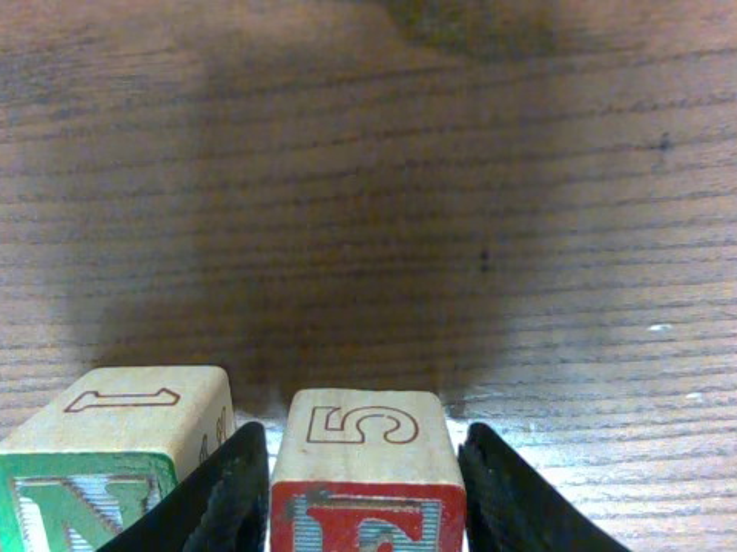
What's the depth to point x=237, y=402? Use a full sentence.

The scene depth at point x=237, y=402 is 103 millimetres.

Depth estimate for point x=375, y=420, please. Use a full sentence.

Point x=375, y=420 has a depth from the camera of 89 millimetres.

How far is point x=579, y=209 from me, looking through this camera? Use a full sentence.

In camera coordinates, point x=579, y=209 has a depth of 94 millimetres.

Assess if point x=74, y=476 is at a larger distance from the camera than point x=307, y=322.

No.

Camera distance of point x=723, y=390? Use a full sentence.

The distance between the lens and point x=723, y=390 is 104 millimetres.

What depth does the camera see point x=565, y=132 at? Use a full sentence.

In this image, the depth of point x=565, y=132 is roughly 91 millimetres.

